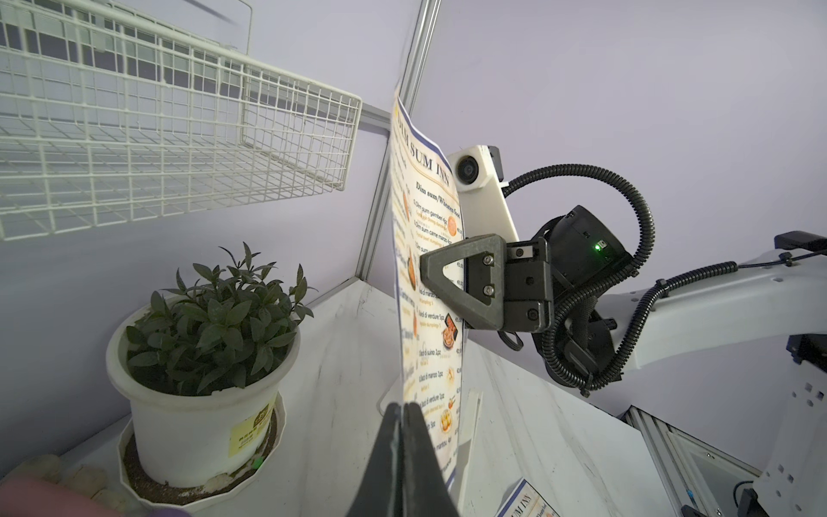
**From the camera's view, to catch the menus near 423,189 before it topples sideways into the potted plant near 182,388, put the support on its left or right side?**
left

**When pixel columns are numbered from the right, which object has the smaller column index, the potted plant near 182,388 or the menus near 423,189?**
the menus

